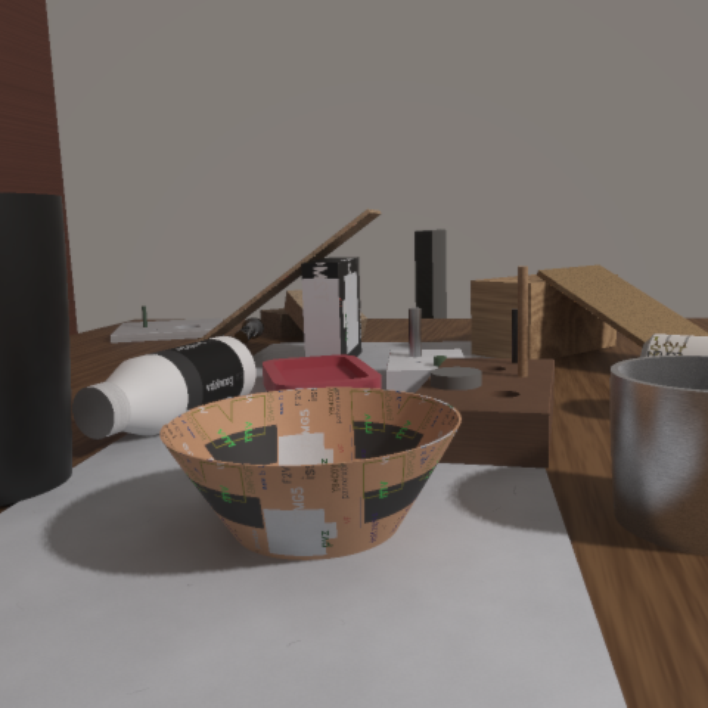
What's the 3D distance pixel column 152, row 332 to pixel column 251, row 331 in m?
About 0.140 m

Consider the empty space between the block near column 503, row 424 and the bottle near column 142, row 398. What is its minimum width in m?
About 0.130 m

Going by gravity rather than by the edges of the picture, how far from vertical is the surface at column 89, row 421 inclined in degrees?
About 0°

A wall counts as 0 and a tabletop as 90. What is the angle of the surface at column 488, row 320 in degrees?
About 0°

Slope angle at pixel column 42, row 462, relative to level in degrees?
About 85°

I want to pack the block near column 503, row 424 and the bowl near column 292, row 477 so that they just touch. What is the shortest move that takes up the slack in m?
About 0.034 m

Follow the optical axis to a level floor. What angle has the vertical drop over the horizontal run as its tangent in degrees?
About 10°

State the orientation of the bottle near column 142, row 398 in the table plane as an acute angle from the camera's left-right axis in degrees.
About 66°

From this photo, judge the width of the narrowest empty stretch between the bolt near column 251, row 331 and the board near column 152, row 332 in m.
About 0.032 m

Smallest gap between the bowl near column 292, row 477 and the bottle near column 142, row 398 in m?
About 0.098 m

